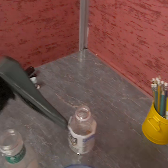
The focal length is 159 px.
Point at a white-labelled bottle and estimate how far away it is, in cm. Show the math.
Pixel: (81, 132)
Edge pixels: (68, 130), (95, 130)
Size in pixels = 95 − 68 = 27 px
Physical size ≈ 5.9 cm
Distance from the camera = focal length × physical size ÷ size in pixels = 159 × 5.9 ÷ 27 = 34.7 cm
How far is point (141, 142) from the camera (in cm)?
50.7
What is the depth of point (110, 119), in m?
0.568
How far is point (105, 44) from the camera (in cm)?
80.3
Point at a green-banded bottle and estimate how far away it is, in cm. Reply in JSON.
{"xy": [14, 151], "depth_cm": 28.7}
